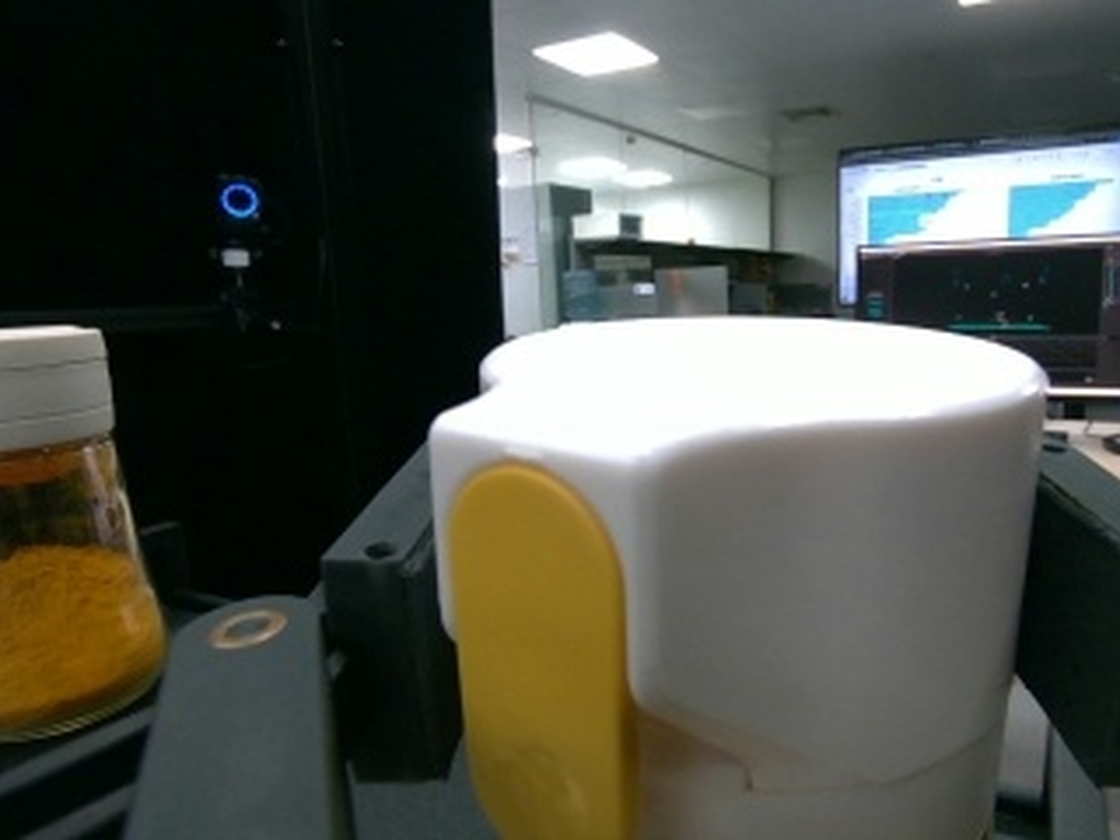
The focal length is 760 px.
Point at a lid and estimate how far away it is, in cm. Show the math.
Pixel: (15, 393)
Edges: (14, 331), (20, 446)
Size in pixels = sqrt((20 - 14)^2 + (446 - 331)^2) = 115 px
Physical size: about 3.6 cm
Depth = focal length * physical size / size in pixels = 760 * 3.6 / 115 = 23.8 cm
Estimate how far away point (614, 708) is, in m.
0.06
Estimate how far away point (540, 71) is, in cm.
476.4
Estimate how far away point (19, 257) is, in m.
1.04
